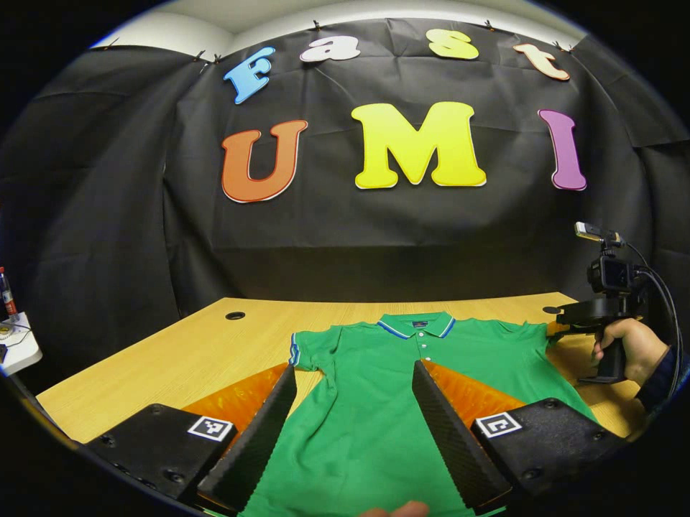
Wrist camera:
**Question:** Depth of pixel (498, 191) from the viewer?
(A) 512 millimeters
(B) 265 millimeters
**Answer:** A

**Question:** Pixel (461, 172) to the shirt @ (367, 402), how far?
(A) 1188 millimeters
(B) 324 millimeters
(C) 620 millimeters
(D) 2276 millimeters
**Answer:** C

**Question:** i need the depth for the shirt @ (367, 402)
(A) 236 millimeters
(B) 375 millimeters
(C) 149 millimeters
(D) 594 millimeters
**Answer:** A

